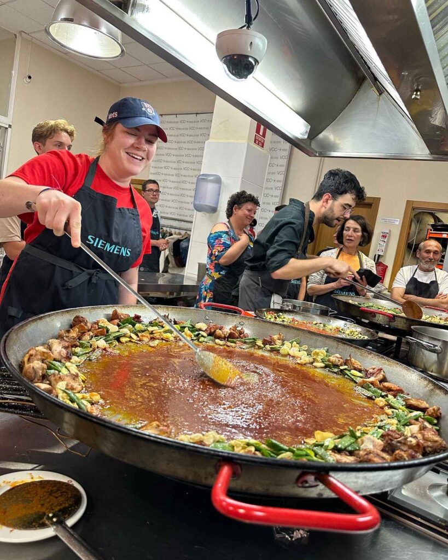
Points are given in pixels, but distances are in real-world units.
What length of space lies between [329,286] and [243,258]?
2.71 feet

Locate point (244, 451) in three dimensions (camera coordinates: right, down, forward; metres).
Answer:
(0.04, 0.33, 0.78)

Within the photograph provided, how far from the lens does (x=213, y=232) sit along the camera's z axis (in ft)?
12.6

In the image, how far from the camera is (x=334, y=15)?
1.55 meters

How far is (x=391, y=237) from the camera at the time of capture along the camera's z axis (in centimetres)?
632

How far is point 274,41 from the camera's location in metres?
1.72

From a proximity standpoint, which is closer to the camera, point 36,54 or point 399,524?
point 399,524

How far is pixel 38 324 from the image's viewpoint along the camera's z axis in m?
1.23

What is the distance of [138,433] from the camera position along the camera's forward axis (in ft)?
2.07

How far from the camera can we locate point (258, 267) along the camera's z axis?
2.91 m

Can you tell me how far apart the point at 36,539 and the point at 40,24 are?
7.78 meters

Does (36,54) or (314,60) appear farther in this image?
(36,54)

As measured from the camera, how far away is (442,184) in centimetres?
592

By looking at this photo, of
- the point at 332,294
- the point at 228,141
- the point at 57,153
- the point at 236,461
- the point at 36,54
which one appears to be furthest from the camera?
the point at 36,54

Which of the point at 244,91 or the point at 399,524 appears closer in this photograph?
the point at 399,524

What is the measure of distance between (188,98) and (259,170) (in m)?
2.84

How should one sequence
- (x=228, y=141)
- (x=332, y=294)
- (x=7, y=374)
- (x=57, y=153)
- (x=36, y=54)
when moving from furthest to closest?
(x=36, y=54)
(x=228, y=141)
(x=332, y=294)
(x=57, y=153)
(x=7, y=374)

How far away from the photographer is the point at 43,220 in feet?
3.94

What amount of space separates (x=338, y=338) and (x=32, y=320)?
1.11 meters

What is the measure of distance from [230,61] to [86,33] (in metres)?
1.02

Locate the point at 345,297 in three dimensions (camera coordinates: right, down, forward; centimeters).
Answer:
(96, 14, 322)

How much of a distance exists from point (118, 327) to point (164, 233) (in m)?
6.40

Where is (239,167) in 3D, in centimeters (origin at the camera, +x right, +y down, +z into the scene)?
(21, -156, 568)
